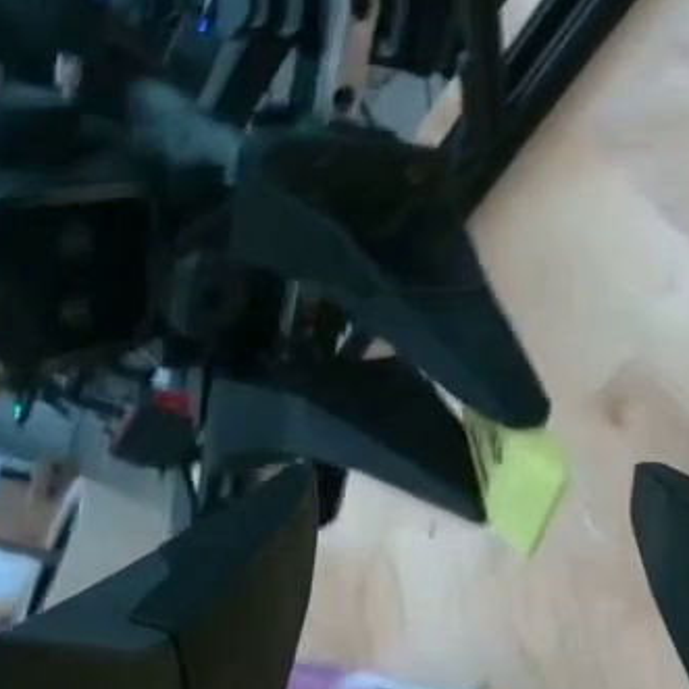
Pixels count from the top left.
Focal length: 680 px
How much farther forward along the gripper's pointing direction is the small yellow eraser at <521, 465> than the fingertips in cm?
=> 1.8 cm
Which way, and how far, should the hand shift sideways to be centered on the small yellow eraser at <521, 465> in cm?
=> right by 1.0 cm
